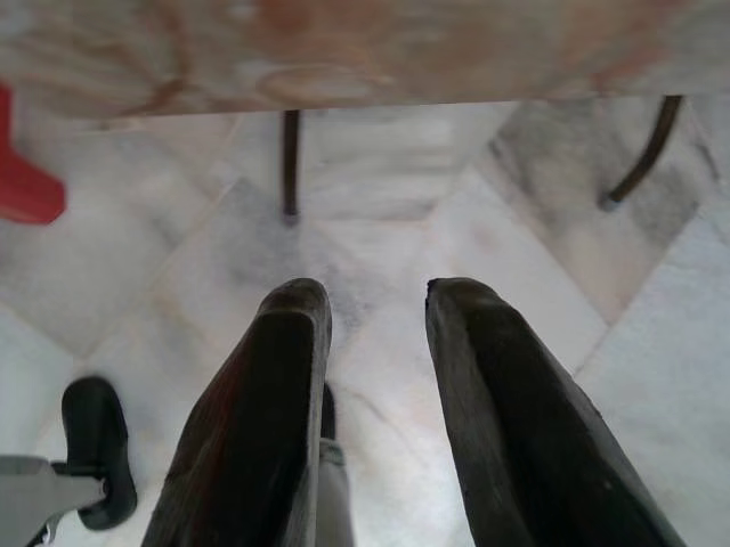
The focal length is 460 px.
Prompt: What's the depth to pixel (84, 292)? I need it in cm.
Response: 63.8 centimeters

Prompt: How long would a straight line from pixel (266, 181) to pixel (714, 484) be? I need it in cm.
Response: 77.6 centimeters

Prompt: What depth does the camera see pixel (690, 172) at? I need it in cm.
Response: 68.7 centimeters

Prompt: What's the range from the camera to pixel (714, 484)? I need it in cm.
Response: 65.8 centimeters

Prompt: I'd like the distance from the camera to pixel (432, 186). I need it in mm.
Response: 673 millimeters

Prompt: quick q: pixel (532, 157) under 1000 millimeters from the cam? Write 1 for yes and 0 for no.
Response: 1

